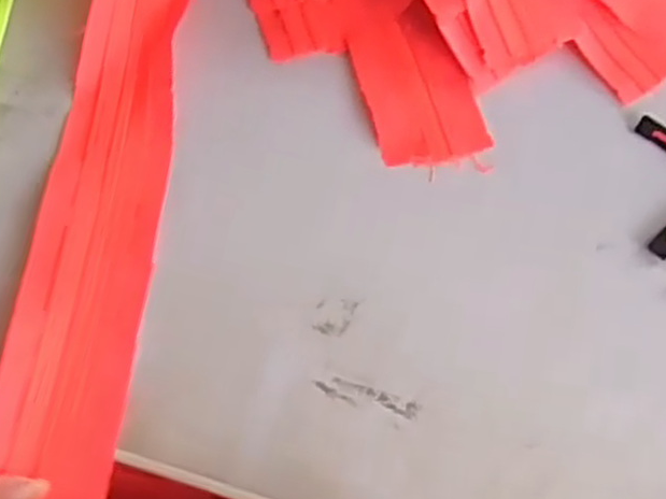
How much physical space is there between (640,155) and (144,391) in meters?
0.303

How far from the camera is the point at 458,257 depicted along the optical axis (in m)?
0.437

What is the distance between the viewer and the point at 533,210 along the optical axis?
0.448m

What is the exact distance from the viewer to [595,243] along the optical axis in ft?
1.443

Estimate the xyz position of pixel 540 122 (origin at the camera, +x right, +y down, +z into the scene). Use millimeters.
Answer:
(121, -75, 467)

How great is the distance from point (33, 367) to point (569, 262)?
0.919 feet

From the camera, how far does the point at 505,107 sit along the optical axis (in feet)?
1.541

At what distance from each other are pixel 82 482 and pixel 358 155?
0.224m

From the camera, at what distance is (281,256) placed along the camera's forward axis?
43.4 centimetres

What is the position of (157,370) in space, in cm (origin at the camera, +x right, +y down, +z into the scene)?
(-8.7, 6.0, 40.2)

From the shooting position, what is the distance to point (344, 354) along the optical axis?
1.352 ft

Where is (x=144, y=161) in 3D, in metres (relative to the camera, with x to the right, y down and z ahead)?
(-0.106, -0.049, 0.450)

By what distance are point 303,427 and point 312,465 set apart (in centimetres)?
1.8

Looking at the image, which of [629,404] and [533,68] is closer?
[629,404]

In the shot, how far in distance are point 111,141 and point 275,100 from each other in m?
0.098

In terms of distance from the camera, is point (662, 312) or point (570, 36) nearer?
point (662, 312)

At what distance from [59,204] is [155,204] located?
0.166 ft

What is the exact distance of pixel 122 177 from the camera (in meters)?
0.445

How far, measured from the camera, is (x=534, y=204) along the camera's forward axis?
449mm

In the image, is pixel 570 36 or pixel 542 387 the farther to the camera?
pixel 570 36

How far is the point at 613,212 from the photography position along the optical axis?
44.8 centimetres
